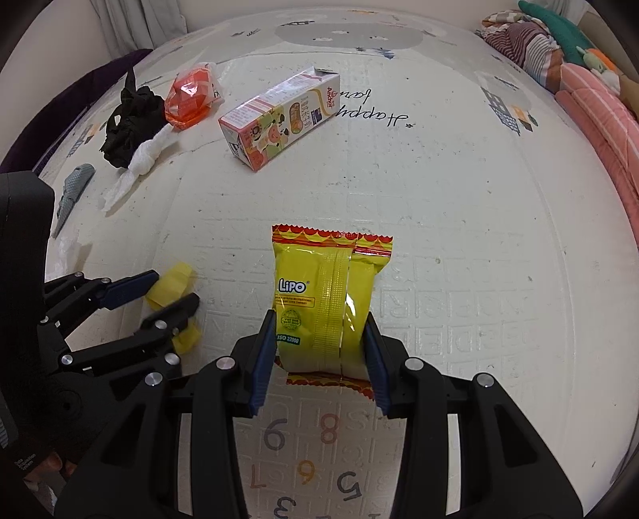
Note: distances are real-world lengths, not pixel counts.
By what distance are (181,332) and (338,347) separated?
10.6 cm

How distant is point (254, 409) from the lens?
6.6 centimetres

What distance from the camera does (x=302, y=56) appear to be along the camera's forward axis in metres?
0.293

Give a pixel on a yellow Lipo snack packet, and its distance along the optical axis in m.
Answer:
(319, 287), 0.110 m

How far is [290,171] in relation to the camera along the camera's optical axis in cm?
19.9

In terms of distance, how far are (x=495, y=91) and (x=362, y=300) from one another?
1.468 ft

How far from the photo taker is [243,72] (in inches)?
10.99

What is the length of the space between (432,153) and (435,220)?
0.258 ft

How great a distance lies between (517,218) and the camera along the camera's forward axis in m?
0.172

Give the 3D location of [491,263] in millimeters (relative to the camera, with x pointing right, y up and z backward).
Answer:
(134, -6, -158)

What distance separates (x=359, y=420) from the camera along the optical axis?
12.5 cm

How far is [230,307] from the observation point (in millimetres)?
156

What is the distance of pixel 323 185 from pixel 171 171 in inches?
6.30

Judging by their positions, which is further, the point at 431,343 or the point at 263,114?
the point at 263,114

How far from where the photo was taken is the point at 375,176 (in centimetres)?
19.3

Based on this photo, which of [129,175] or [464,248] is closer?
[464,248]

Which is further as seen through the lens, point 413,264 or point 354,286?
point 413,264

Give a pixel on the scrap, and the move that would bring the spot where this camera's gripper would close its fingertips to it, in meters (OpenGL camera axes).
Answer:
(173, 280), offset (-0.108, 0.019, -0.028)

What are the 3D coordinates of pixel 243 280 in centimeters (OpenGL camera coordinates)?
(-5.2, -1.7, -16.3)
